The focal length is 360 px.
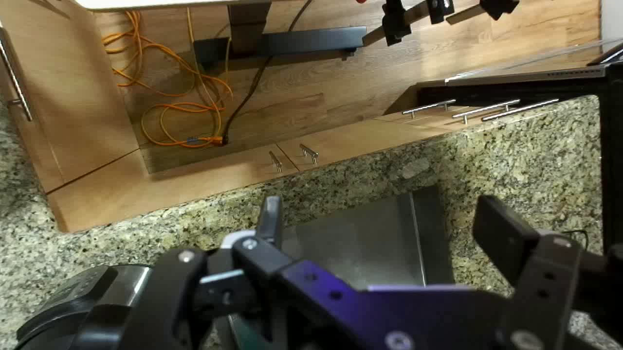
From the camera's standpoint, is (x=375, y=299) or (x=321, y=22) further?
(x=321, y=22)

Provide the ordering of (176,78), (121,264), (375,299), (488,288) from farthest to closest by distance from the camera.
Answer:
(176,78)
(488,288)
(121,264)
(375,299)

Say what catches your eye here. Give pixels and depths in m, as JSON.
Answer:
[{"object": "sink", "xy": [355, 238], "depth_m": 0.904}]

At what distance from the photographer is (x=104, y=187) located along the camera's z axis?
91.2cm

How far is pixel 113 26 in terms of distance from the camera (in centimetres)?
128.9

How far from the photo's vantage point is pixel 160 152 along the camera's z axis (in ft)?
4.608

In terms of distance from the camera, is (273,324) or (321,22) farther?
(321,22)

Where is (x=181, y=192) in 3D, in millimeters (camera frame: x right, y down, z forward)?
(-283, 35, 765)

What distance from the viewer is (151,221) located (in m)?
0.631

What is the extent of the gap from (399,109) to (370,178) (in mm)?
1002

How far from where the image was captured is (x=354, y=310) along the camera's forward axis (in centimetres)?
7.9

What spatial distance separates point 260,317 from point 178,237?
587 millimetres

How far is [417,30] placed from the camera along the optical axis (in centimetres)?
156.5

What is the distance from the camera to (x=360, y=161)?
2.294 ft

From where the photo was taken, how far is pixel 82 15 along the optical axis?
116.2 centimetres

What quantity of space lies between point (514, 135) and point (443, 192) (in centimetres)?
19.8

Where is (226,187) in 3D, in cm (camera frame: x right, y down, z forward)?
(-17.1, 2.3, 70.0)

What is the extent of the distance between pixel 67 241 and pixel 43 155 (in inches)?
7.03
